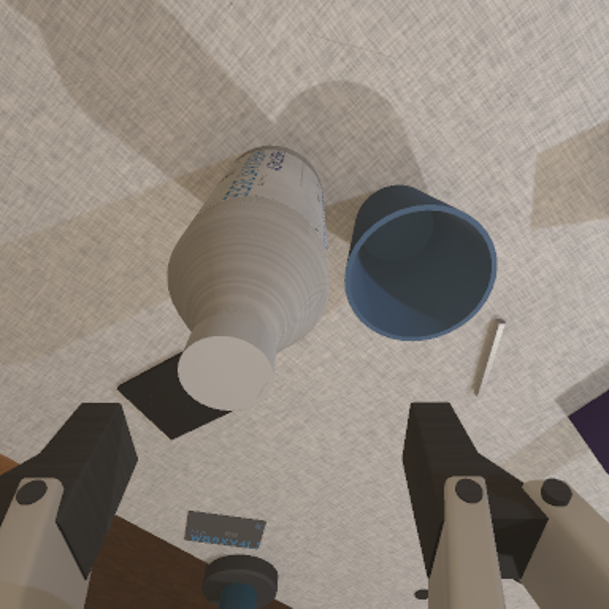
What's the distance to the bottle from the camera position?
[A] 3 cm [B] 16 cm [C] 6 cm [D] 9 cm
B

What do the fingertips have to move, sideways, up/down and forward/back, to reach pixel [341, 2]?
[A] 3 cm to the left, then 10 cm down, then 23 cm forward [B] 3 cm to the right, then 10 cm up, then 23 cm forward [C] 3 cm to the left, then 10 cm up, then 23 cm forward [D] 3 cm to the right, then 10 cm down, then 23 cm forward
B

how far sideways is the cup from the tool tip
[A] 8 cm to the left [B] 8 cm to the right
B

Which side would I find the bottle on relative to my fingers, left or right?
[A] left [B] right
A

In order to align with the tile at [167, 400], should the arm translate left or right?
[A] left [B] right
A

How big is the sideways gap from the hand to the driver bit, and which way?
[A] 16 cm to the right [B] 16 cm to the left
A

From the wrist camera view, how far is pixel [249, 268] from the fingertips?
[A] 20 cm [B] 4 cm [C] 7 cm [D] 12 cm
C

